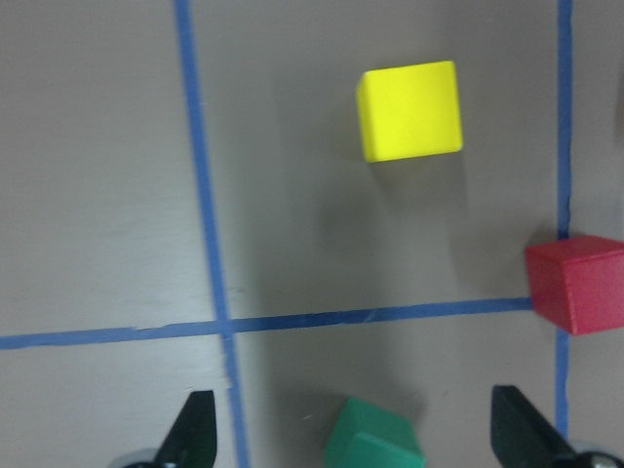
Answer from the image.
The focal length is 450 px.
gripper-frame in-plane gripper move to the yellow cube at column 408, row 104 = right by 0.038 m and up by 0.119 m
gripper-frame in-plane gripper move to the red block = right by 0.142 m and up by 0.023 m
gripper-frame in-plane gripper move to the green cube at column 371, row 438 = right by 0.023 m and down by 0.083 m
